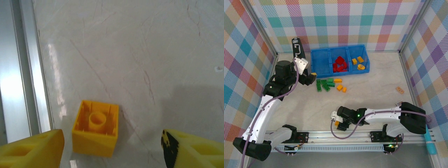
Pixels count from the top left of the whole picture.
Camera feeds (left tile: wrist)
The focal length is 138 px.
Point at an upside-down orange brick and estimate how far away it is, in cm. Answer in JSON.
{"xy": [95, 133], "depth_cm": 10.4}
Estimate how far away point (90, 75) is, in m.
0.13
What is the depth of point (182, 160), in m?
0.07
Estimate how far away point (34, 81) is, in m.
0.12
